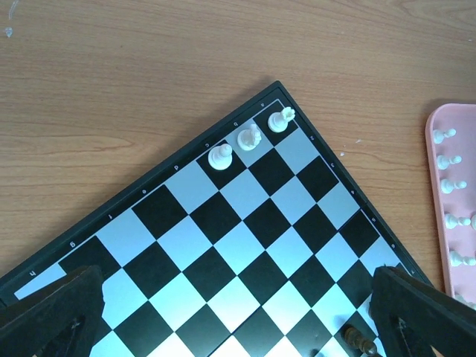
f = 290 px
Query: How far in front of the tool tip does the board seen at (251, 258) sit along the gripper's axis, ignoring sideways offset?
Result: about 4.7 inches
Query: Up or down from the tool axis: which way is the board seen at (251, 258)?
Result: down
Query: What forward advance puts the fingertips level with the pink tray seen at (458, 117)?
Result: about 10.1 inches
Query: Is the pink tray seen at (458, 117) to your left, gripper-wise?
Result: nope
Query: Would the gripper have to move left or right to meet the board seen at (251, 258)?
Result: right
